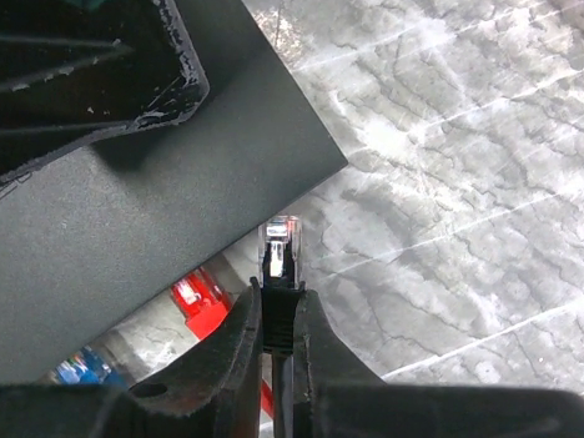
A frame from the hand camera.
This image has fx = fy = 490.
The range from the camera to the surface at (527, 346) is 16.6 cm.
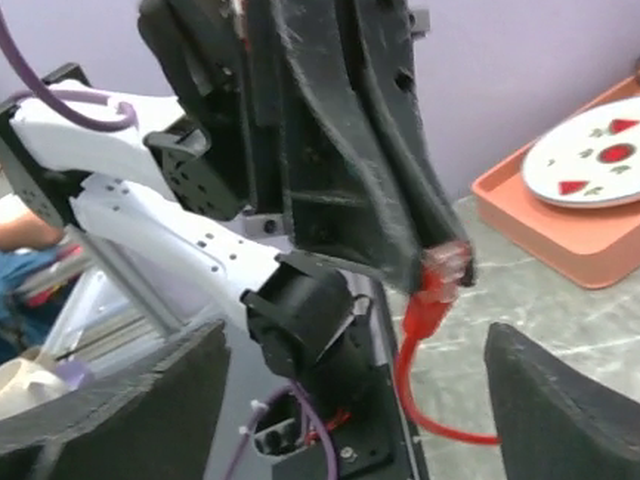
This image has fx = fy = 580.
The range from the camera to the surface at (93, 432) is 8.2 cm.
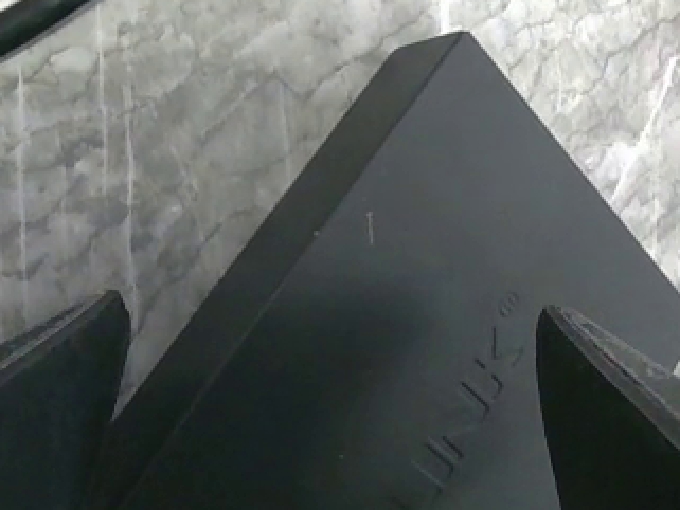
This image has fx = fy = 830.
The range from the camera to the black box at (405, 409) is 15.6 cm.
